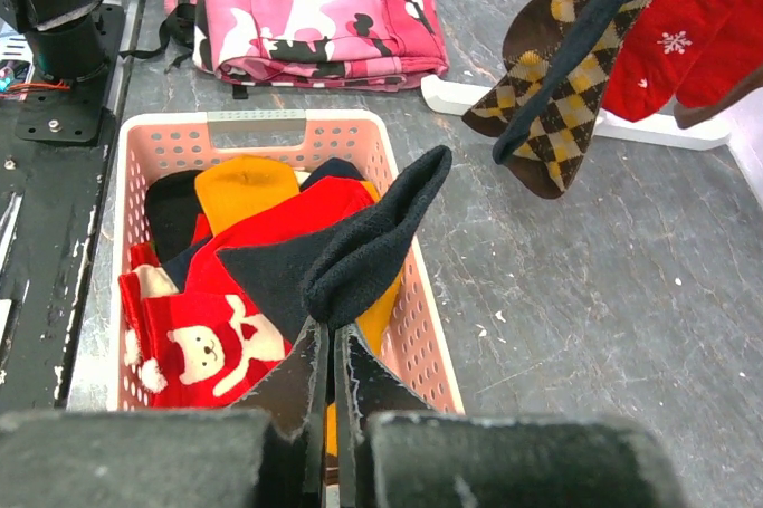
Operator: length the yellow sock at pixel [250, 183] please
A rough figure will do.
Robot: 8 centimeters
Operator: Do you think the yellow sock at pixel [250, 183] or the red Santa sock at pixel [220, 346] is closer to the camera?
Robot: the red Santa sock
